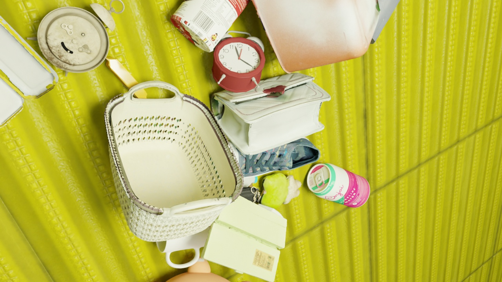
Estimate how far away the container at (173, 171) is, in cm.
57.8
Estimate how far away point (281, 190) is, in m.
0.837
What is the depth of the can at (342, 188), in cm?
92.3
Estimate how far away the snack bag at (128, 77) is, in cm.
60.5
